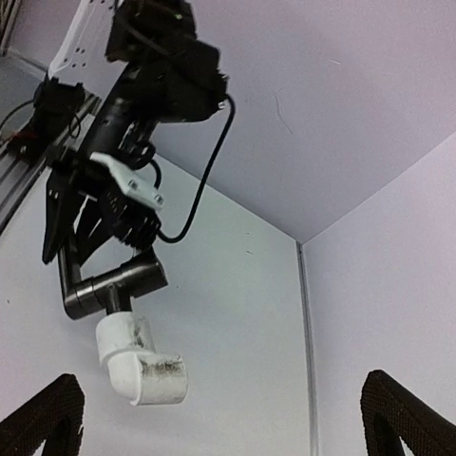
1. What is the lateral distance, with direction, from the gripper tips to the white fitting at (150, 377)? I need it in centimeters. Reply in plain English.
In the left-right direction, the white fitting at (150, 377) is displaced from the claw by 4.4cm to the left.
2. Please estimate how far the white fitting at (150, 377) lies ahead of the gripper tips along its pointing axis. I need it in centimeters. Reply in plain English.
Looking down the gripper's axis, the fingertips are behind the white fitting at (150, 377) by 5.5cm.
